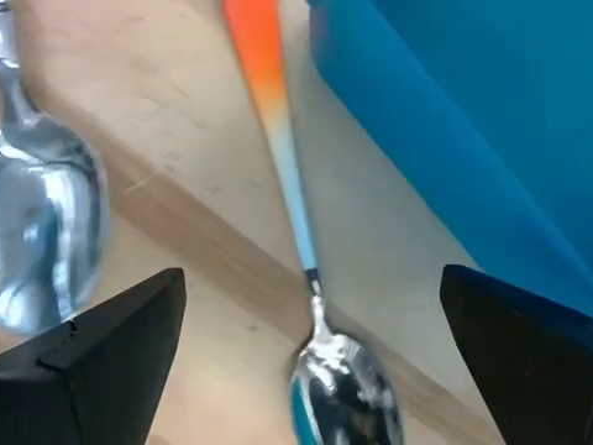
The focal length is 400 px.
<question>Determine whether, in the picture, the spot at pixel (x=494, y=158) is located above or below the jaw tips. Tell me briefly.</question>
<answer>In the picture, the spot at pixel (x=494, y=158) is above the jaw tips.</answer>
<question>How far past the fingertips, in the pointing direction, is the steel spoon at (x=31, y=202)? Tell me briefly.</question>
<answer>Something like 8 millimeters.</answer>
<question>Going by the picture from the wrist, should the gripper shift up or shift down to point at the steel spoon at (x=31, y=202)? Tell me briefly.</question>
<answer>The gripper should go up.</answer>
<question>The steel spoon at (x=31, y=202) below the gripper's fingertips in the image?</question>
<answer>No.</answer>
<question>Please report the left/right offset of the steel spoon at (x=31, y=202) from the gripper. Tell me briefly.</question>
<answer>Approximately 80 millimeters left.</answer>
